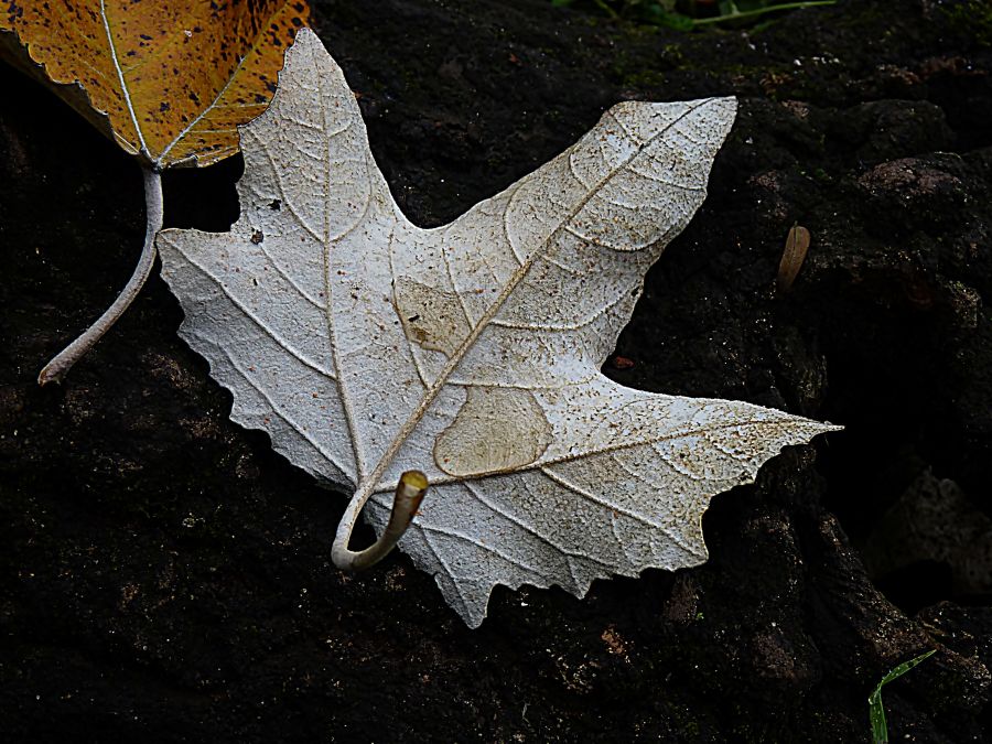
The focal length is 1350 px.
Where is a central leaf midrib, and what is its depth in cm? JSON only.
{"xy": [494, 310], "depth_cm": 18.9}
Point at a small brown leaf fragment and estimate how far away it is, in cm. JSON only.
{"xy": [793, 257], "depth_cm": 20.8}
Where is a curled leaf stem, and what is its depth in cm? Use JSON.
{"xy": [126, 292], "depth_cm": 19.0}
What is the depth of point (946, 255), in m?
0.214
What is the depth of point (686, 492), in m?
0.181
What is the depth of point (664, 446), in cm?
18.2
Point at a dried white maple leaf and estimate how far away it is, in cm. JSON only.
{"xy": [473, 344], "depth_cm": 18.8}
